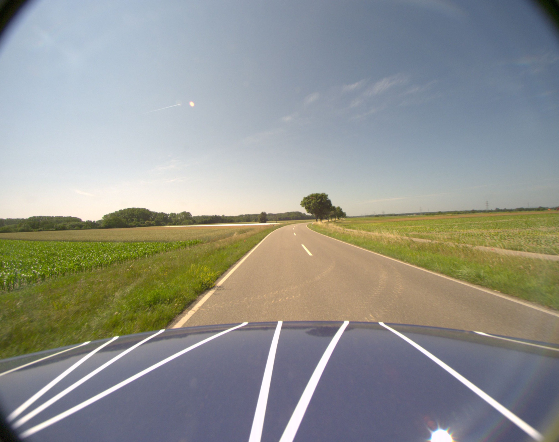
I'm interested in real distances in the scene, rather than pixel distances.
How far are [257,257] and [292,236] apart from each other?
11259 mm

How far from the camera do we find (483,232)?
85.3 feet

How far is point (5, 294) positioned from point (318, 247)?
1289 centimetres

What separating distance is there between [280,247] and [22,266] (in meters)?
15.2

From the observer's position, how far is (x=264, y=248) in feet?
39.9

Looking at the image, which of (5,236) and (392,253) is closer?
(392,253)

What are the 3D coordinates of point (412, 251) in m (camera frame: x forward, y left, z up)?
(8.13, -5.44, -1.18)

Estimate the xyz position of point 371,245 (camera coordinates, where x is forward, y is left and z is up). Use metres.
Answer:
(10.98, -5.09, -1.27)

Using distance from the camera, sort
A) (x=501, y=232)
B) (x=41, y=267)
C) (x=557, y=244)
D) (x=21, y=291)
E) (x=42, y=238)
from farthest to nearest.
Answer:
(x=42, y=238)
(x=501, y=232)
(x=557, y=244)
(x=41, y=267)
(x=21, y=291)

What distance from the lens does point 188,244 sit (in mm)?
18762

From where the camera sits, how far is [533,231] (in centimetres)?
2371

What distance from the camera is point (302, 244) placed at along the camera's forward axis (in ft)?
43.9

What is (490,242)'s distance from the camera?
15.5 meters

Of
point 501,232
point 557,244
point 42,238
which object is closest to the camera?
point 557,244

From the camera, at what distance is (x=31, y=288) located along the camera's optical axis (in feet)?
23.0

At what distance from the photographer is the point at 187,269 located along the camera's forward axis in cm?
723

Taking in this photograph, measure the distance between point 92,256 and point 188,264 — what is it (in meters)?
12.5

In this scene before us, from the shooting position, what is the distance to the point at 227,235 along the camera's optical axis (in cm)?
2994

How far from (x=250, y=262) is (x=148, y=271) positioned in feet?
12.6

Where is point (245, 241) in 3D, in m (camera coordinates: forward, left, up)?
(15.45, 2.74, -1.42)

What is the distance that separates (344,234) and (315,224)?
25.1 m

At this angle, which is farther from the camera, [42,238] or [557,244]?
[42,238]

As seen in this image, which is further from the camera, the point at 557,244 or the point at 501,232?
the point at 501,232
